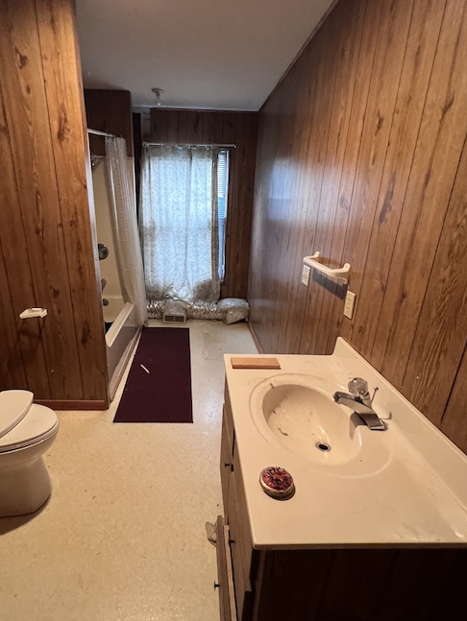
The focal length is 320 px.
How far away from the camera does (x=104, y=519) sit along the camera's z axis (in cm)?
142

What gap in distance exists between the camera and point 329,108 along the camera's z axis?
67.6 inches

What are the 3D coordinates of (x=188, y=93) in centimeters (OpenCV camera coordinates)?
(-43, -198, 303)

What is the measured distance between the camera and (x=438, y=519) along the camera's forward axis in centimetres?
76

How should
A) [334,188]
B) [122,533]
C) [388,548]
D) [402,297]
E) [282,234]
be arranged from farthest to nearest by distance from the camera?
[282,234] → [334,188] → [122,533] → [402,297] → [388,548]

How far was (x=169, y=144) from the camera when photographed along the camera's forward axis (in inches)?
140

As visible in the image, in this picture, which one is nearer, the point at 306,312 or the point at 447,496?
the point at 447,496

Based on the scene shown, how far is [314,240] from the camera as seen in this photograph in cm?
186

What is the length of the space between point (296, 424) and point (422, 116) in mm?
1056

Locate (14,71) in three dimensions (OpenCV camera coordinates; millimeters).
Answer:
(-1120, -1214, 1598)

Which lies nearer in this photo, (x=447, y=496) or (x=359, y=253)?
(x=447, y=496)

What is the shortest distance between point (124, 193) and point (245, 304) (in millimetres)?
1837

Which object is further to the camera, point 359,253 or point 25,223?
point 25,223

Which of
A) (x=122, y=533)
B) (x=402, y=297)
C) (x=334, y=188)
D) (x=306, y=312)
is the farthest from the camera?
(x=306, y=312)

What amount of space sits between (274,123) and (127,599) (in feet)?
10.8

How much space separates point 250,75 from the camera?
2.59 meters

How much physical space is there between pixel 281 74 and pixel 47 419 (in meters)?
2.83

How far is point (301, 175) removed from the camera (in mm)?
2123

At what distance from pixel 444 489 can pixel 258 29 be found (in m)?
2.33

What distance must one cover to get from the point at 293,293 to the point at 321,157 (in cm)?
81

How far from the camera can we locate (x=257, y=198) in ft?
11.8

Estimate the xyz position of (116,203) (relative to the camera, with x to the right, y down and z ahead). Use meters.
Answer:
(-1.13, -1.01, 3.04)

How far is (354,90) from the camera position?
1.46m
